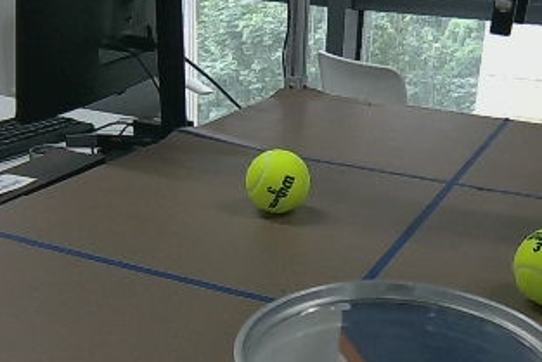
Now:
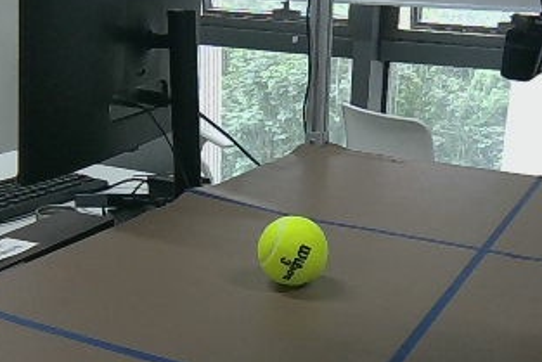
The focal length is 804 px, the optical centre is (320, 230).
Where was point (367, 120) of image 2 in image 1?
[343, 67]
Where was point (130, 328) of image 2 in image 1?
[133, 248]
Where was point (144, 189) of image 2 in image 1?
[130, 131]
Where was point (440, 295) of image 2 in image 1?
[411, 221]
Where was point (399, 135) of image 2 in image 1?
[373, 82]
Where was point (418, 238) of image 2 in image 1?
[391, 172]
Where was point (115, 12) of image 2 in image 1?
out of view
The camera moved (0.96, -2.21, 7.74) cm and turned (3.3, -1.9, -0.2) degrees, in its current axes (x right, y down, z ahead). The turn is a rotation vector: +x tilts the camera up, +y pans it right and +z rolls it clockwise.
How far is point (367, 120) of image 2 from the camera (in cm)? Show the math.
In image 1: (343, 67)
Lens distortion: small
Corrected for the turn = (343, 67) rotated by (-3.3, 1.9, 0.2) degrees = (370, 115)
Disparity in y = 115 - 120 = -5 px, too small to triangulate
Depth ~ 211.1 cm
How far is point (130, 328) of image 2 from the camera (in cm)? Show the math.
In image 1: (133, 248)
Lens distortion: small
Corrected for the turn = (133, 248) rotated by (-3.3, 1.9, 0.2) degrees = (160, 294)
Disparity in y = 294 - 328 = -34 px
Pixels from centre = 294 - 230 = 64 px
Depth = (focal length * move down - pixels from centre * move ahead) / disparity = (804 * (-2.21) - 64 * 7.74) / (-34) = (-1776.84 - 495.36) / (-34) = -2272.2 / (-34) = 66.8 cm
